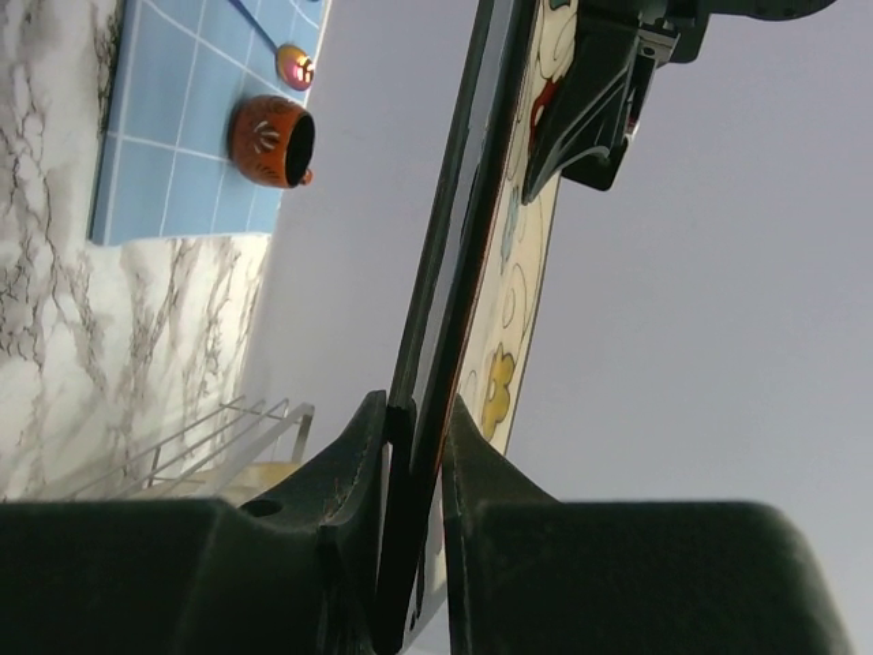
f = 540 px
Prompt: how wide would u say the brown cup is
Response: 8.2 centimeters

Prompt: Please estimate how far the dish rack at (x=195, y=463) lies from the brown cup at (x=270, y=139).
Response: 39.2 centimeters

